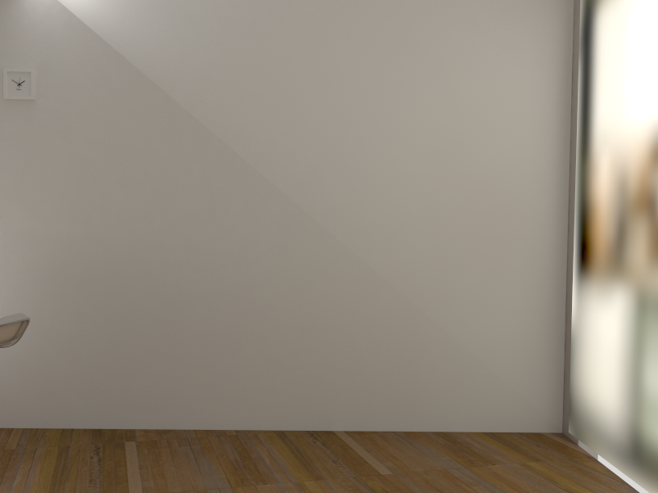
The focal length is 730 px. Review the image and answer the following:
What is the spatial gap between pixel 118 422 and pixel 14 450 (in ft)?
2.08

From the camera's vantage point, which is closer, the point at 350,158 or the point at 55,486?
the point at 55,486

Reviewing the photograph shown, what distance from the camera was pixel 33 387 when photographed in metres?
4.32

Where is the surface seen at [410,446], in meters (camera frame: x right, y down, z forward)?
(0.46, 1.13, 4.10)

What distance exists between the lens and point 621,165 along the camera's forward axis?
12.0ft

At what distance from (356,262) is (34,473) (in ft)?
6.87

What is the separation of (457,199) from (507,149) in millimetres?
424

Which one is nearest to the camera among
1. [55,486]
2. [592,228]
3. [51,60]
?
[55,486]

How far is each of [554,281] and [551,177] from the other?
629 mm

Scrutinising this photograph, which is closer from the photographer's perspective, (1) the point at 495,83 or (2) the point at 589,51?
(2) the point at 589,51

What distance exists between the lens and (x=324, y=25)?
171 inches

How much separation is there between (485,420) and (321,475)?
4.28 feet

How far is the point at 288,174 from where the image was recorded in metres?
4.35

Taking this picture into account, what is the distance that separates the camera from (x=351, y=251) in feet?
14.4

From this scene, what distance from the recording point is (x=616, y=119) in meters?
3.73

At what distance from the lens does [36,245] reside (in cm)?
431

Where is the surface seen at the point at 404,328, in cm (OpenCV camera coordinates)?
(46, 50, 440)

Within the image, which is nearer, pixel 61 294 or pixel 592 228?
pixel 592 228

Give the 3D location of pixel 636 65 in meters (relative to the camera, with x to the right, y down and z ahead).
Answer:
(1.47, -0.87, 3.52)

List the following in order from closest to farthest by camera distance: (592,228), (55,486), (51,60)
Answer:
(55,486) → (592,228) → (51,60)

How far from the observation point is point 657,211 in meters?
3.28

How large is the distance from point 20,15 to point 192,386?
95.4 inches

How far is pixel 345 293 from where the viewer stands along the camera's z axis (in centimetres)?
438
